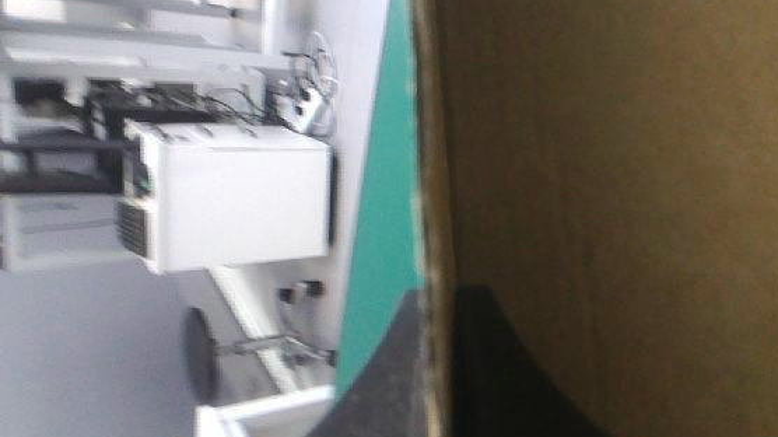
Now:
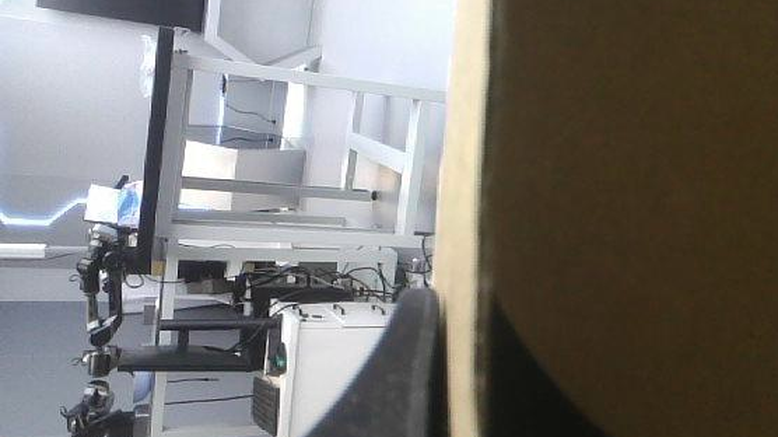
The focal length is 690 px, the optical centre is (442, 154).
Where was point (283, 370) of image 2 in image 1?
[148, 193]
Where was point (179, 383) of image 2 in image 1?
[33, 210]
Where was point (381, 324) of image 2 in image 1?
[252, 143]
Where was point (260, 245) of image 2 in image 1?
[105, 61]
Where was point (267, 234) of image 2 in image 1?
[111, 48]
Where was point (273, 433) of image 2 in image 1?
[144, 254]
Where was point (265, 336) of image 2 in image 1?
[123, 159]
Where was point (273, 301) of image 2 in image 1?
[127, 121]
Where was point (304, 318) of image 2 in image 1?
[166, 140]
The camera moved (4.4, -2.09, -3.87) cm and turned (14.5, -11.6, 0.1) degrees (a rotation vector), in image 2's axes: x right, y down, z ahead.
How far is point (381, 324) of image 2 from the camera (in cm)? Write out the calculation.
Match in image 1: (252, 143)
Lens distortion: small
Without the rotation = (252, 143) rotated by (-14.5, 11.6, -0.1) degrees = (394, 319)
Parallax in x = 394 - 381 = 13 px
Pixels from centre = 394 - 442 = -48 px
Depth = (focal length × move right - pixels from centre × move ahead) / parallax = (690 × 4.4 - (-48) × (-3.87)) / 13 = (3036 - 185.76) / 13 = 2850.24 / 13 = 219.2 cm
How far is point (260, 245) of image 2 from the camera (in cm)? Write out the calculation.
Match in image 1: (105, 61)
Lens distortion: small
Without the rotation = (105, 61) rotated by (-14.5, 11.6, -0.1) degrees = (265, 238)
Parallax in y = 238 - 245 = -7 px, too small to triangulate
Depth ≈ 252.4 cm
